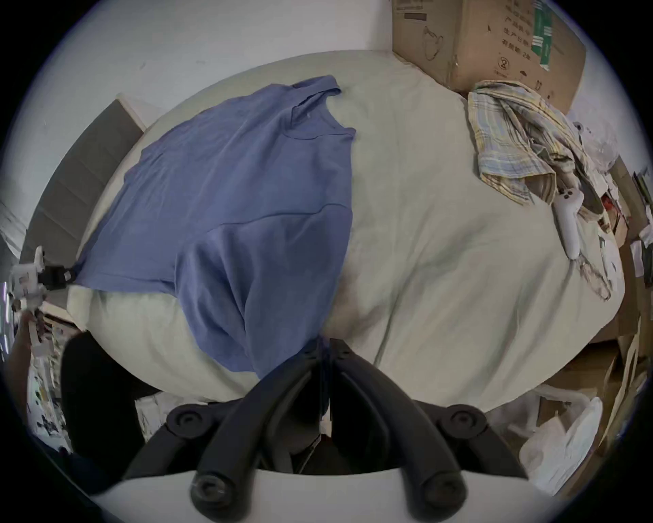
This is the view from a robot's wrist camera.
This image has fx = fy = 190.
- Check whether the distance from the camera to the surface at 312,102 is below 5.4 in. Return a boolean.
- false
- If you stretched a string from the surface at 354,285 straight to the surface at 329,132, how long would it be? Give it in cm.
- My estimate is 19.7 cm.
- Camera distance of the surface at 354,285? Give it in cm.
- Roughly 15.6 cm.
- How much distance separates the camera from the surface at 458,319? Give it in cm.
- Close to 13.2 cm.
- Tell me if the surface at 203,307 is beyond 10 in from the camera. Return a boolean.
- false
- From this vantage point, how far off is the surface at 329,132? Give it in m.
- 0.216 m or so.
